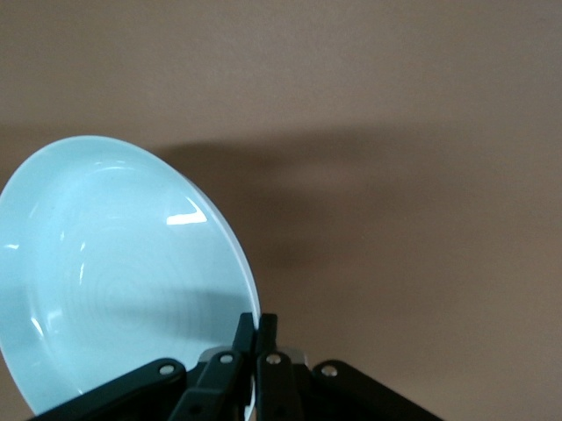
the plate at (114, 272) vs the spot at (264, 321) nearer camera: the spot at (264, 321)
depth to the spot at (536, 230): 32.1 centimeters
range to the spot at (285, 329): 35.4 centimeters
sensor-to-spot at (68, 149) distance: 17.1 centimeters
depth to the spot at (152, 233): 19.0 centimeters
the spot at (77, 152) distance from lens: 17.3 centimeters
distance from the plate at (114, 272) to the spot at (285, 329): 20.3 centimeters
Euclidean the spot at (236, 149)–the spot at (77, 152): 14.0 centimeters
